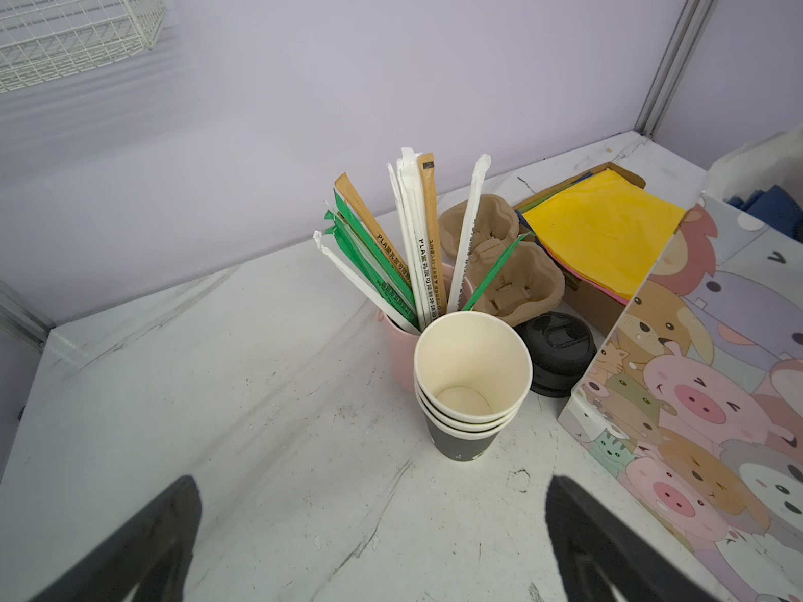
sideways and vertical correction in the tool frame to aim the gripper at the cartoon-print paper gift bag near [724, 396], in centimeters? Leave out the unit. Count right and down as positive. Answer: [20.2, 4.9]
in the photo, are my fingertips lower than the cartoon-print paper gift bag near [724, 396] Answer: yes
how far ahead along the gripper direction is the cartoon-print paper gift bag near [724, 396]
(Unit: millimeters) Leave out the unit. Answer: 93
